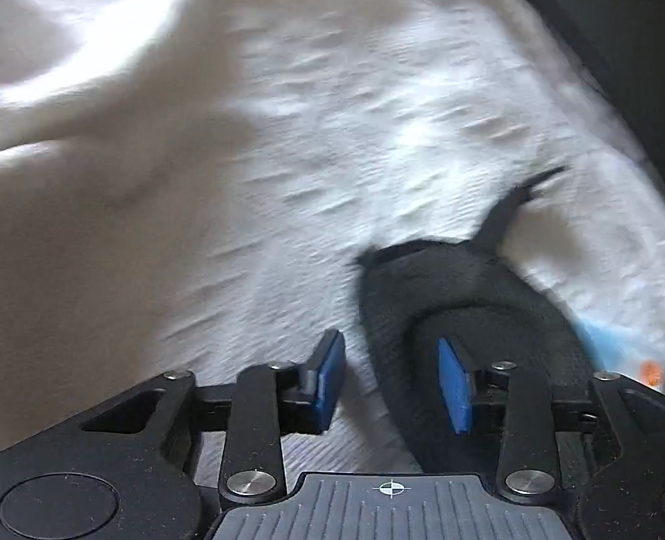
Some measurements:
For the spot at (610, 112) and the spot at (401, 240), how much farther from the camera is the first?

about 98 mm

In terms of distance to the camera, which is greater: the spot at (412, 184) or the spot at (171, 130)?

the spot at (412, 184)

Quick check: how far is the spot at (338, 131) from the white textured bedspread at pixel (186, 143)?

about 80 mm

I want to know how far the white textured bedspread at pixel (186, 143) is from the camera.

about 170 mm

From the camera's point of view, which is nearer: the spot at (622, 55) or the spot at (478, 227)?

the spot at (478, 227)

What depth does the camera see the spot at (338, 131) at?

about 220 mm

